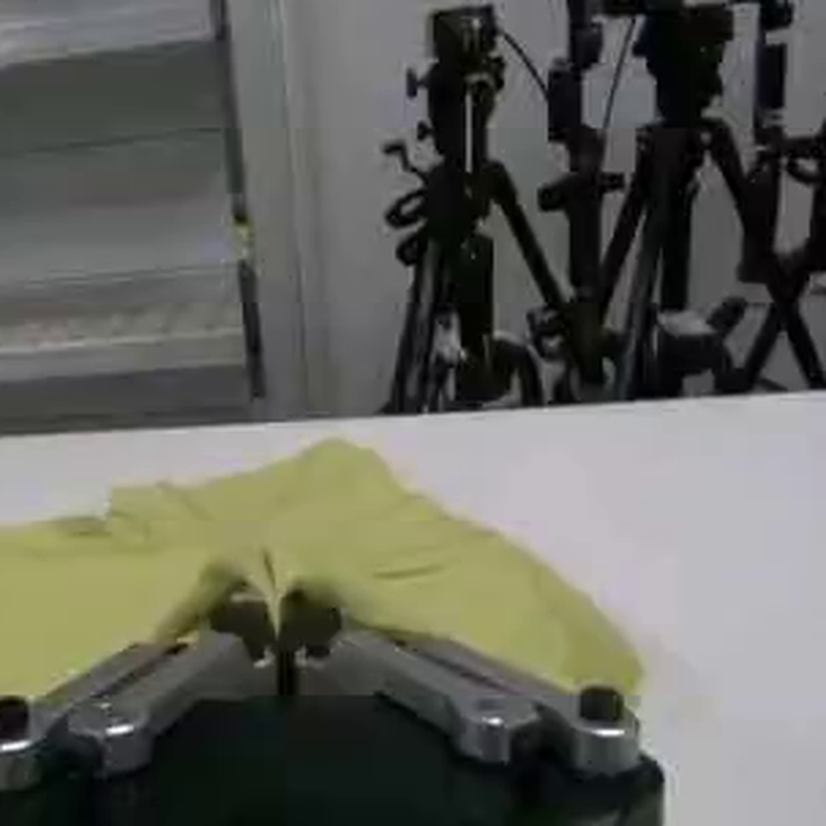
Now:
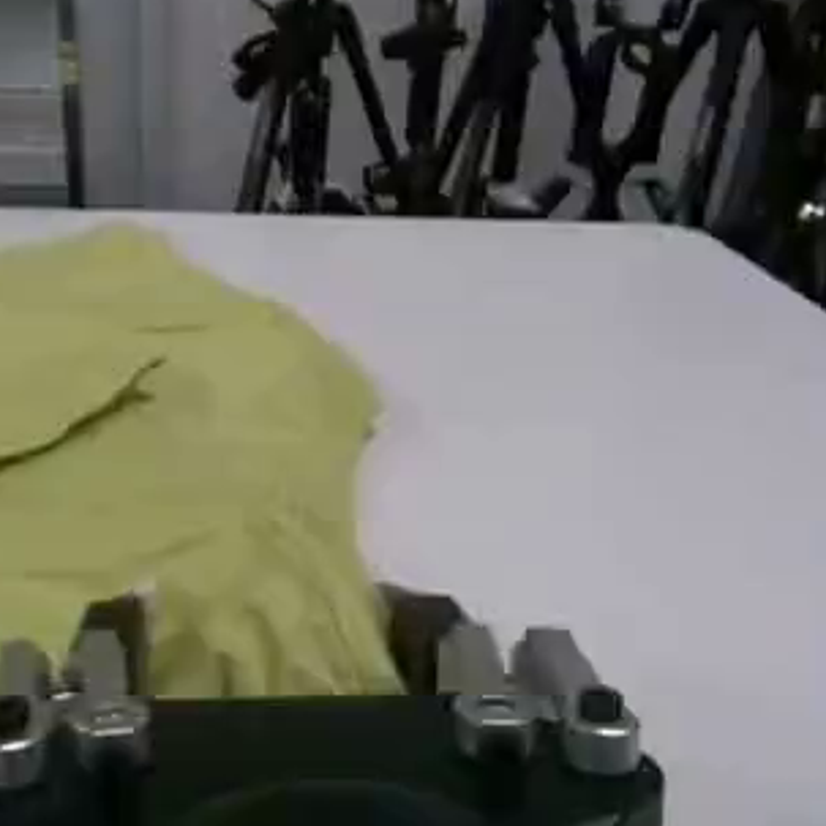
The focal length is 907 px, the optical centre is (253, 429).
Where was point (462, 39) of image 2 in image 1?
[619, 181]
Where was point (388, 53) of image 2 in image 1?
[545, 205]
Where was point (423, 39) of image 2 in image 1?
[579, 186]
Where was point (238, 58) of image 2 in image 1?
[390, 215]
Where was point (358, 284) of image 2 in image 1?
[575, 494]
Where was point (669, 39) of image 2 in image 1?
out of view
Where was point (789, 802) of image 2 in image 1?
out of view
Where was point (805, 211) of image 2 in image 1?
out of view
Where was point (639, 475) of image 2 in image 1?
out of view
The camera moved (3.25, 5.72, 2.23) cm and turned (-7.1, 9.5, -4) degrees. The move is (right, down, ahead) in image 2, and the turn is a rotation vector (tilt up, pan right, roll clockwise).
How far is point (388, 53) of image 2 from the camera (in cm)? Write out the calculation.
Match in image 1: (545, 205)
Lens distortion: small
With the camera's turn undone = (545, 205) rotated by (7.1, -9.5, 4) degrees = (412, 109)
Parallax in y = 109 − 53 = 56 px
Pixels from centre = 109 − 429 = -320 px
Depth = (focal length × move down − pixels from centre × move ahead) ÷ parallax = (907 × 5.72 − (-320) × 2.23) ÷ 56 = (5188.04 − (-713.6)) ÷ 56 = 5901.64 ÷ 56 = 105.4 cm
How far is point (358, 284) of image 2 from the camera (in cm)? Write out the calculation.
Match in image 1: (575, 494)
Lens distortion: small
With the camera's turn undone = (575, 494) rotated by (7.1, -9.5, 4) degrees = (412, 397)
Parallax in y = 397 − 284 = 113 px
Pixels from centre = 397 − 429 = -32 px
Depth = (focal length × move down − pixels from centre × move ahead) ÷ parallax = (907 × 5.72 − (-32) × 2.23) ÷ 113 = (5188.04 − (-71.36)) ÷ 113 = 5259.4 ÷ 113 = 46.5 cm
